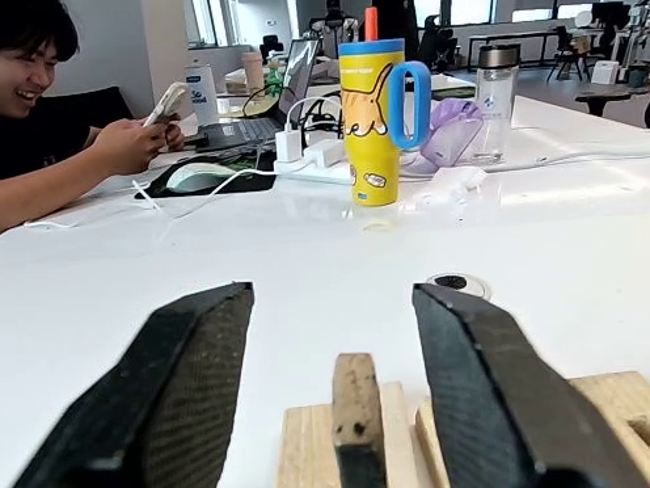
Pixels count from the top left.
Question: Is the spot at pixel (222, 196) nearer than 150 cm to the camera or not? Write 1 for yes and 0 for no.
Answer: 1

Question: What is the depth value of the spot at pixel (182, 379), in cm? Tell me briefly.
Answer: Roughly 6.2 cm from the viewpoint.

Question: Does the spot at pixel (627, 390) or the spot at pixel (632, 484) sit farther from the camera? Answer in a sentence.
Answer: The spot at pixel (627, 390) is deeper.

